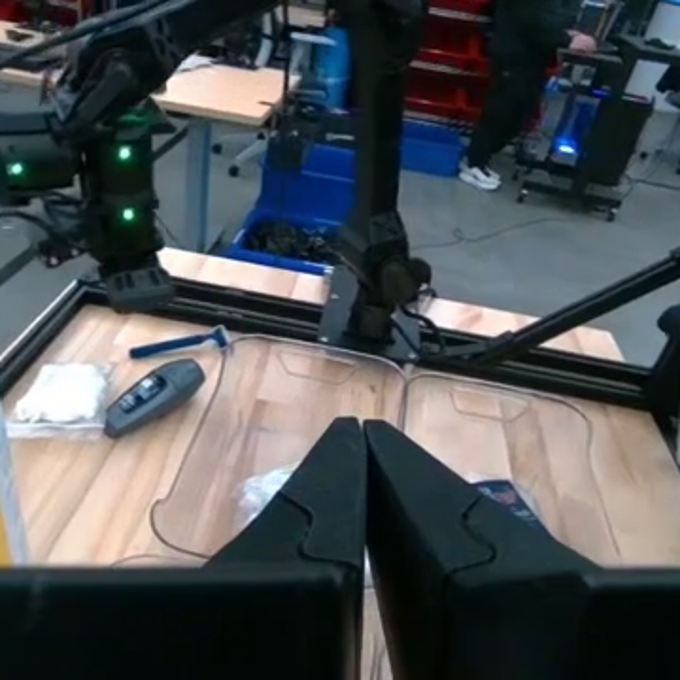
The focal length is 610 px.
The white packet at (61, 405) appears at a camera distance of 611 millimeters.
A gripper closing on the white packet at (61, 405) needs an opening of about 85 millimeters.
